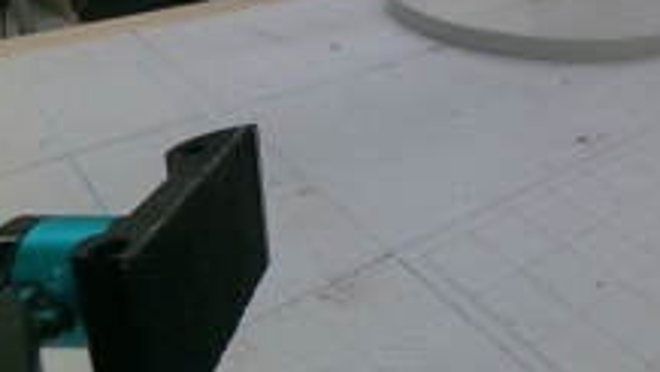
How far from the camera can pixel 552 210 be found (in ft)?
0.740

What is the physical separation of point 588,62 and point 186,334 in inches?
11.99

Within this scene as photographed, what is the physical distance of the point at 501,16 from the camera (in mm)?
364

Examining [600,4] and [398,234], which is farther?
[600,4]

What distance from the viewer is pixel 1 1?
242.8cm

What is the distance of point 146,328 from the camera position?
2.99 inches

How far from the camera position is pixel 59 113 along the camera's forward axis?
31.6cm

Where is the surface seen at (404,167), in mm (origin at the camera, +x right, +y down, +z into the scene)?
(30, -7, 258)

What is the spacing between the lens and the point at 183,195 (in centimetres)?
8.5

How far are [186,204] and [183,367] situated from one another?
20mm

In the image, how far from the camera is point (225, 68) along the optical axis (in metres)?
0.352

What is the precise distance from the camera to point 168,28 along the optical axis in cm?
40.9

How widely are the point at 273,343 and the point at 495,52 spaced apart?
224 mm

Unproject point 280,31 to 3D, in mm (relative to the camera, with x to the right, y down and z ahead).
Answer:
(-29, -92, 397)

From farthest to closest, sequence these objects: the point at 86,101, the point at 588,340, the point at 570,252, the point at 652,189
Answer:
the point at 86,101
the point at 652,189
the point at 570,252
the point at 588,340

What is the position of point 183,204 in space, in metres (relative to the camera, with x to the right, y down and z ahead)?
(-0.017, 0.002, 0.084)

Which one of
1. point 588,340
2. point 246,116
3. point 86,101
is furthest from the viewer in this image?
point 86,101

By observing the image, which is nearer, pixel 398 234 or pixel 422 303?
pixel 422 303

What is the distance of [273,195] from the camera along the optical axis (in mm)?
248

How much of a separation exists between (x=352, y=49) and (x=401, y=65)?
36 millimetres

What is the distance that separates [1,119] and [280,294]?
0.183 m

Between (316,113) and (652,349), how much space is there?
0.178 meters

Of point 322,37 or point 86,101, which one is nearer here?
point 86,101
